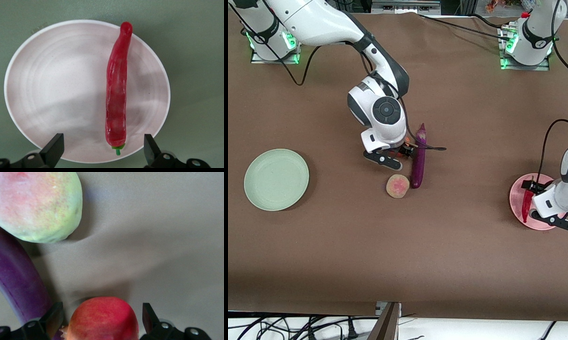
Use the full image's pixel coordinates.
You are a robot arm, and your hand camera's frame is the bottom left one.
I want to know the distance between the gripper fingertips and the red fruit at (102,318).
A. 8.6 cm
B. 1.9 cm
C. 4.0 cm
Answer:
C.
